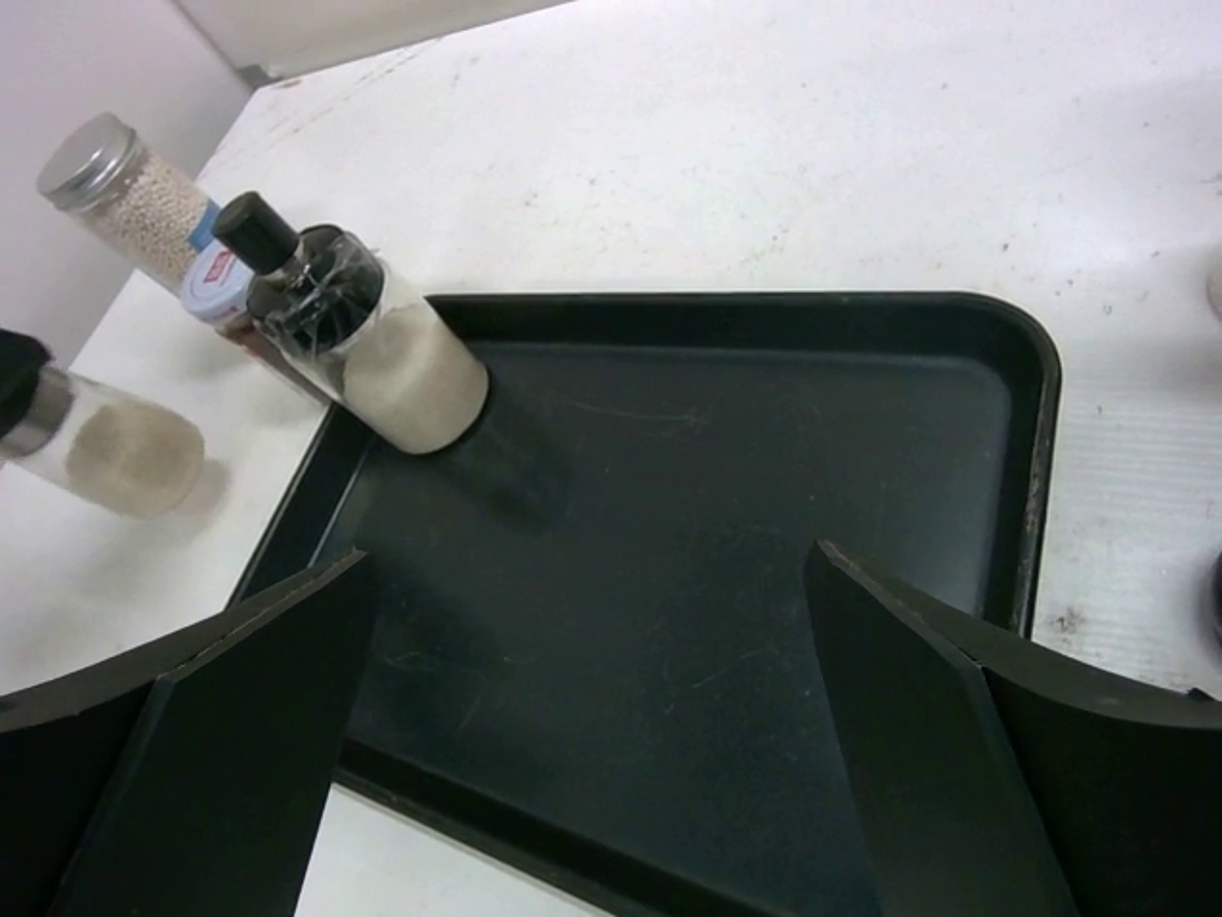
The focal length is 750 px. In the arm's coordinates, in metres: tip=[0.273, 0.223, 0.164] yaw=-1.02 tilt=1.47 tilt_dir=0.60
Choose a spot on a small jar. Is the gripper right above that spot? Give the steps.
Small jar: at (104, 176)
Going straight down, the gripper lands at: (774, 729)
Error right in the picture ≈ -0.279 m
Error up in the picture ≈ 0.277 m
Picture right, in the arm's axes = (cos(yaw), sin(yaw)) = (cos(-1.02), sin(-1.02)) = (0.523, -0.852)
Picture up, in the arm's axes = (-sin(yaw), cos(yaw)) = (0.852, 0.523)
Move = error right × picture right + error up × picture up = -0.279 × (0.523, -0.852) + 0.277 × (0.852, 0.523) = (0.090, 0.383) m
Goal = tip + move = (0.273, 0.223) + (0.090, 0.383) = (0.363, 0.606) m
Length of the move = √(0.090² + 0.383²) = 0.393 m
Lined up (within 0.02 m)? 0.393 ≥ 0.02, so no
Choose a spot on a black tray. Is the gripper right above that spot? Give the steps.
Black tray: at (592, 702)
Going straight down, the gripper lands at: (774, 729)
Error right in the picture ≈ -0.068 m
Error up in the picture ≈ 0.018 m
Picture right, in the arm's axes = (cos(yaw), sin(yaw)) = (cos(-1.02), sin(-1.02)) = (0.523, -0.852)
Picture up, in the arm's axes = (-sin(yaw), cos(yaw)) = (0.852, 0.523)
Move = error right × picture right + error up × picture up = -0.068 × (0.523, -0.852) + 0.018 × (0.852, 0.523) = (-0.020, 0.067) m
Goal = tip + move = (0.273, 0.223) + (-0.020, 0.067) = (0.253, 0.290) m
Length of the move = √((-0.020)² + 0.067²) = 0.070 m
Lined up (within 0.02 m)? 0.070 ≥ 0.02, so no
